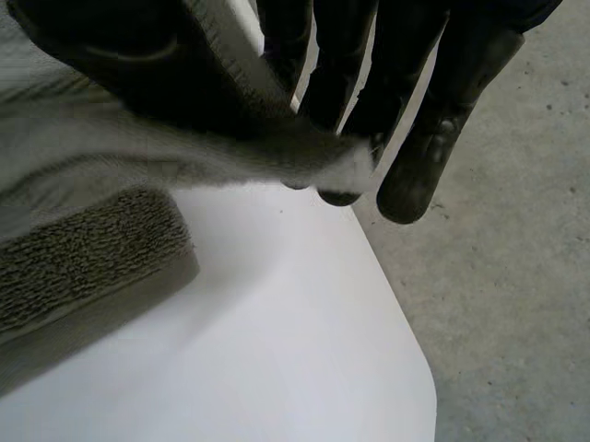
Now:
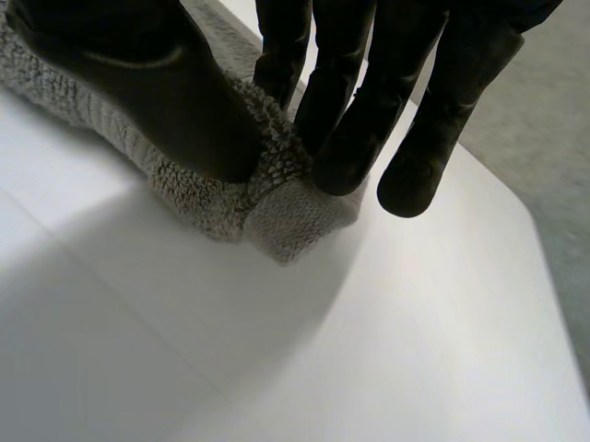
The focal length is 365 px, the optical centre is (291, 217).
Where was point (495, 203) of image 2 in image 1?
[404, 390]
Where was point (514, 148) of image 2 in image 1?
[444, 324]
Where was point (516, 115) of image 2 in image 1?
[457, 295]
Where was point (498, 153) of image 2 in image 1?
[428, 321]
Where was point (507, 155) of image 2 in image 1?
[436, 327]
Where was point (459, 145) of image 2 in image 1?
[395, 298]
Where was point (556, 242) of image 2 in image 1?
[451, 428]
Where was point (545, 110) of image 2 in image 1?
[484, 302]
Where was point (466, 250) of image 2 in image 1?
out of view
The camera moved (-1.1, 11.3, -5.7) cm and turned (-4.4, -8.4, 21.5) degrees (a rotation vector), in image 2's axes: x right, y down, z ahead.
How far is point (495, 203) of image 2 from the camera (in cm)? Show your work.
Same point in image 1: (404, 390)
Lens distortion: small
Corrected for the turn = (404, 390) rotated by (4.4, 8.4, -21.5) degrees = (515, 303)
Disparity in y = 303 - 203 = 100 px
Pixels from centre = 303 - 217 = 86 px
Depth = (focal length × move down - pixels from centre × move ahead) / disparity = (365 × 11.3 - 86 × (-5.7)) / 100 = (4124.5 - (-490.2)) / 100 = 4614.7 / 100 = 46.1 cm
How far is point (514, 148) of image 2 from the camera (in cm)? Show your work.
Same point in image 1: (444, 324)
Lens distortion: small
Corrected for the turn = (444, 324) rotated by (4.4, 8.4, -21.5) degrees = (534, 225)
Disparity in y = 225 - 148 = 77 px
Pixels from centre = 225 - 217 = 8 px
Depth = (focal length × move down - pixels from centre × move ahead) / disparity = (365 × 11.3 - 8 × (-5.7)) / 77 = (4124.5 - (-45.6)) / 77 = 4170.1 / 77 = 54.2 cm
